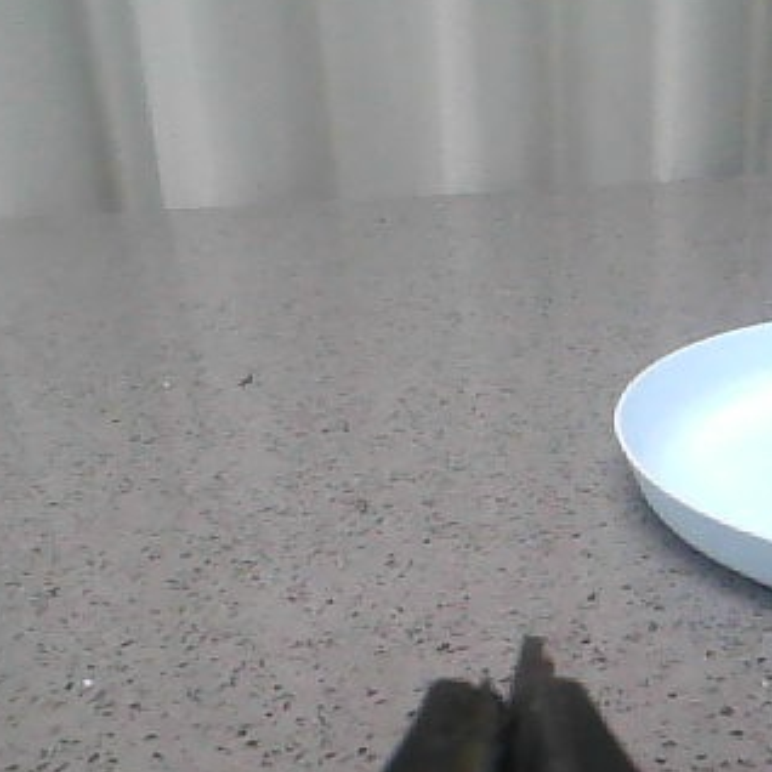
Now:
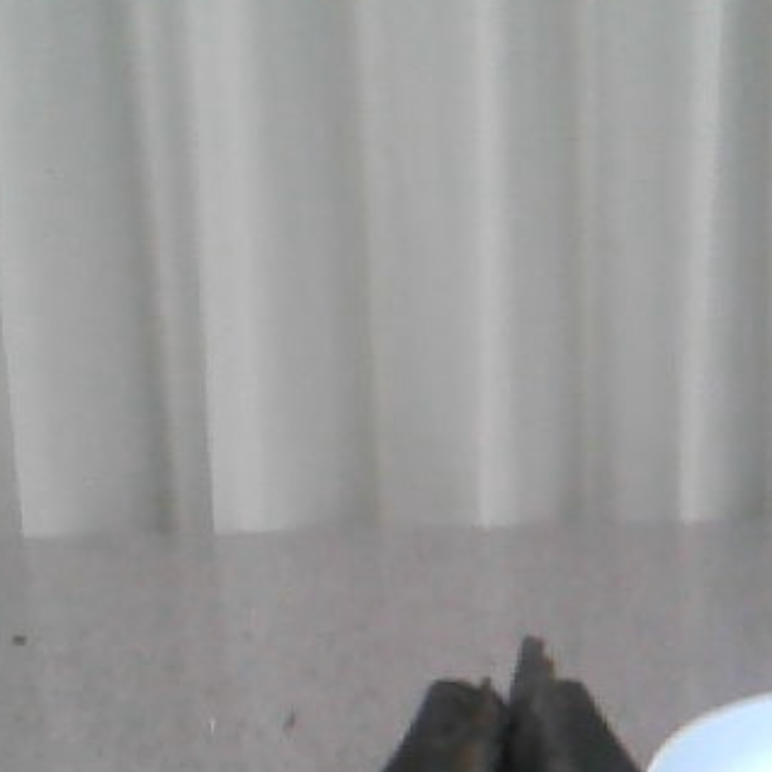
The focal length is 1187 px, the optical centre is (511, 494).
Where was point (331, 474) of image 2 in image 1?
[279, 142]
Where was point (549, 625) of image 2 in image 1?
[517, 282]
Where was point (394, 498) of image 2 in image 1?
[350, 168]
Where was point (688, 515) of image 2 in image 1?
[663, 175]
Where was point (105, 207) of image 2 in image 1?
out of view
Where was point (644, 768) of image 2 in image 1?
[619, 402]
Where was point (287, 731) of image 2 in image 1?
[247, 386]
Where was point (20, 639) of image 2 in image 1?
out of view
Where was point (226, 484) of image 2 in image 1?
[167, 156]
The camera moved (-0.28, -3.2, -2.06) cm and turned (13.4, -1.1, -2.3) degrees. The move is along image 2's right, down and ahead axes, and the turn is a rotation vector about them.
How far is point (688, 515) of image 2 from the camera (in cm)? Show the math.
Same point in image 1: (663, 175)
Lens distortion: small
Without the rotation = (663, 175) rotated by (-13.4, 1.1, 2.3) degrees = (688, 466)
Shift in y = 466 - 515 = -49 px
Pixels from centre = 466 - 494 = -28 px
Depth = (focal length × move down - pixels from centre × move ahead) / shift = (1187 × (-3.2) - (-28) × (-2.06)) / (-49) = (-3798.4 - 57.68) / (-49) = -3856.08 / (-49) = 78.7 cm
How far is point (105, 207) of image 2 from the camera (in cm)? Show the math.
Same point in image 1: out of view, so can't triangulate
Depth ≈ 75.8 cm
